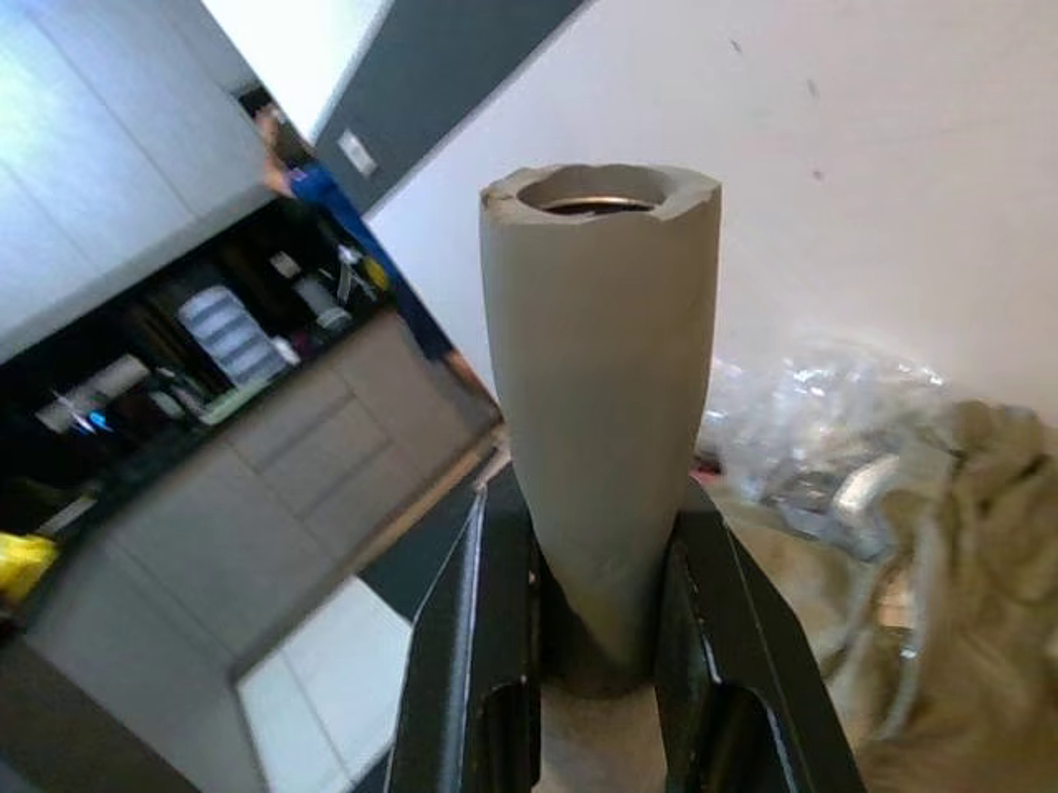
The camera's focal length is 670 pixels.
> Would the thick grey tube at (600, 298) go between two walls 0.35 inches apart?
No
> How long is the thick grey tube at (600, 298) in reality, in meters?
0.056 meters
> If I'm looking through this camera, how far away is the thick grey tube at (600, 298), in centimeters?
6.1 centimeters
